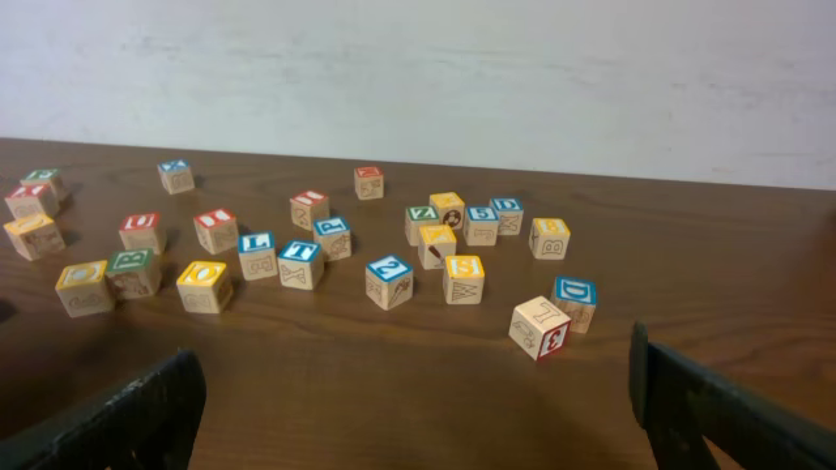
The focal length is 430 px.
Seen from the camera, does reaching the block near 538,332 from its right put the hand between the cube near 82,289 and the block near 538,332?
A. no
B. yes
A.
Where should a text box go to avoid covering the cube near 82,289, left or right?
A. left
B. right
B.
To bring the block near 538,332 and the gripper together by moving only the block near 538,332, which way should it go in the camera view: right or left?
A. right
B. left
B.
